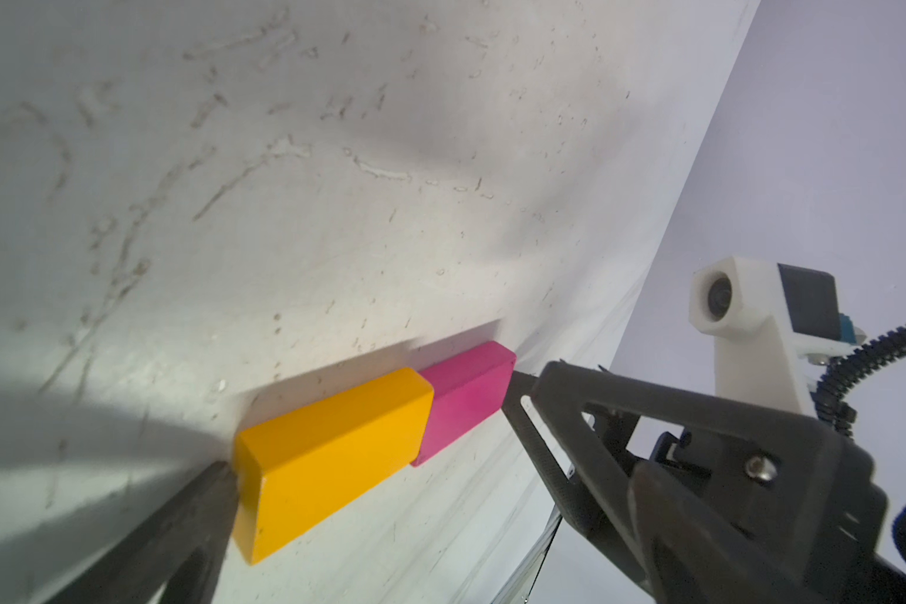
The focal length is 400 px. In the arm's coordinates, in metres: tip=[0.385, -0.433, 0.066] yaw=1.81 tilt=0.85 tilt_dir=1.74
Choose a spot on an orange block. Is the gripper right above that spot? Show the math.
Orange block: at (335, 456)
Where the gripper would land: (361, 415)
Offset right in the picture ≈ -0.011 m
Offset up in the picture ≈ -0.003 m
Picture right, in the arm's axes = (cos(yaw), sin(yaw)) = (cos(1.81), sin(1.81)) = (-0.237, 0.972)
Picture up, in the arm's axes = (-sin(yaw), cos(yaw)) = (-0.972, -0.237)
Move = offset right × picture right + offset up × picture up = -0.011 × (-0.237, 0.972) + (-0.003) × (-0.972, -0.237) = (0.006, -0.010) m
Goal = tip + move = (0.385, -0.433) + (0.006, -0.010) = (0.391, -0.443) m
Distance to move = √(0.006² + (-0.010)²) = 0.012 m
Lined up (within 0.02 m)? 0.012 < 0.02, so yes
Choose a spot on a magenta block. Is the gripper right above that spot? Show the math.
Magenta block: at (465, 394)
Where the gripper would land: (361, 415)
Offset right in the picture ≈ 0.046 m
Offset up in the picture ≈ -0.029 m, ignoring height (the point only appears above the landing spot because of the viewpoint)
Picture right, in the arm's axes = (cos(yaw), sin(yaw)) = (cos(1.81), sin(1.81)) = (-0.237, 0.972)
Picture up, in the arm's axes = (-sin(yaw), cos(yaw)) = (-0.972, -0.237)
Move = offset right × picture right + offset up × picture up = 0.046 × (-0.237, 0.972) + (-0.029) × (-0.972, -0.237) = (0.017, 0.052) m
Goal = tip + move = (0.385, -0.433) + (0.017, 0.052) = (0.402, -0.381) m
Distance to move = √(0.017² + 0.052²) = 0.055 m
Lined up (within 0.02 m)? 0.055 ≥ 0.02, so no
